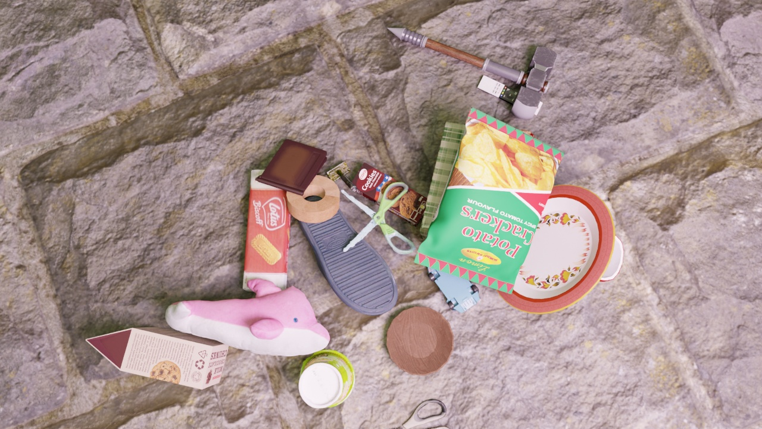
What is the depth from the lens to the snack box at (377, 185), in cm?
100.4
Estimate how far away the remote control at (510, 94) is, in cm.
104.4
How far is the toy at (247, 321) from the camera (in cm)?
90.4
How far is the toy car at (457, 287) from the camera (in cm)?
97.6
